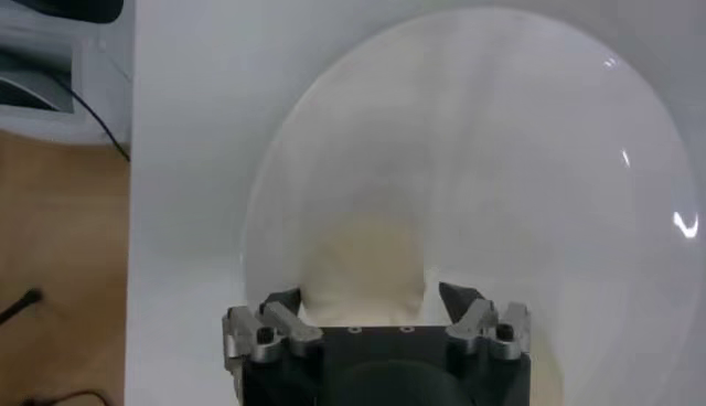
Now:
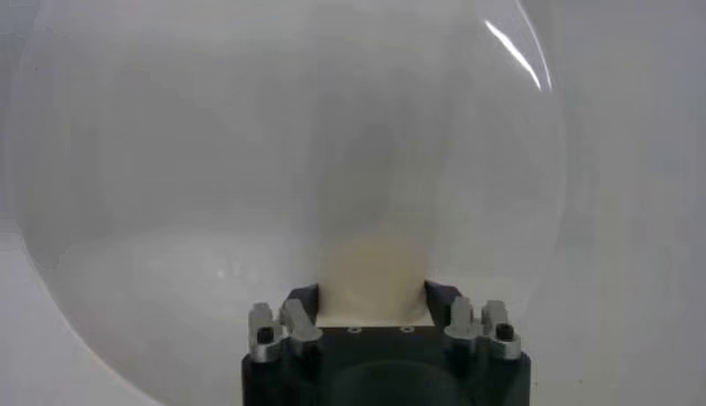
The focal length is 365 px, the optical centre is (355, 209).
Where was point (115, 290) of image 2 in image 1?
hidden
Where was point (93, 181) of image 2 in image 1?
[293, 261]
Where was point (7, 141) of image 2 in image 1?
[230, 225]
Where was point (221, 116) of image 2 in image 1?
[396, 207]
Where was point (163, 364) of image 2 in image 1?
out of view
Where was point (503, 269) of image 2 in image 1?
[630, 348]
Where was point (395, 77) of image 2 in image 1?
[544, 174]
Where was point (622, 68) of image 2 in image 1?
out of view
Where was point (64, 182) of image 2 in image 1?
[274, 262]
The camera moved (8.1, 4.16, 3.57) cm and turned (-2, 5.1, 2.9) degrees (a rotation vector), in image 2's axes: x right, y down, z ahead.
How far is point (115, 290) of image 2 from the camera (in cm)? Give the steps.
In image 1: hidden, so can't triangulate
Estimated depth ≈ 19.9 cm
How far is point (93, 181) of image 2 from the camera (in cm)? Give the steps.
In image 1: (293, 261)
Lens distortion: small
With the camera's turn undone = (293, 261) rotated by (2, -5.1, -2.9) degrees = (262, 253)
Disparity in x = 262 - 93 = 169 px
Pixels from centre = 262 - 355 = -93 px
Depth = (focal length * move right - pixels from centre * move ahead) / disparity = (365 * 8.1 - (-93) * 3.57) / 169 = (2956.5 - (-332.01)) / 169 = 3288.51 / 169 = 19.5 cm
